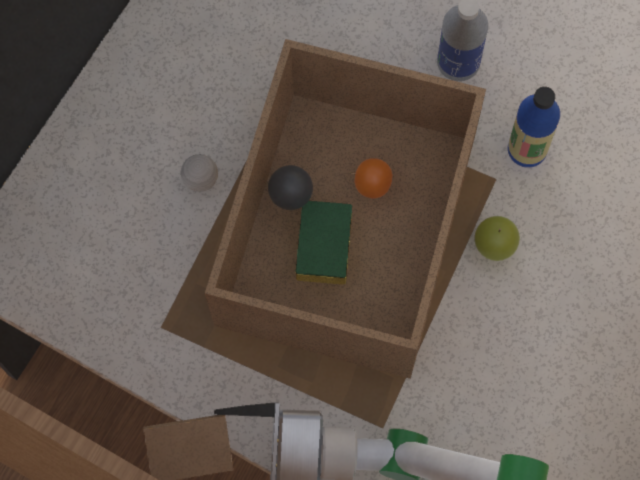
what depth is the sponge at (324, 242) at
Use meters.
=> I'd estimate 2.18 m.
the depth at point (181, 37) (meters)?
=> The camera is 2.34 m from point (181, 37).
The bottle at (462, 41) to the ball at (290, 187), how far (meters)?
=> roughly 0.34 m
Please report the distance between the lens and the ball at (290, 187). Use meters.
=> It's 2.15 m away.
How far from the camera would you say point (531, 232) is (meters)?
=> 2.23 m, roughly.
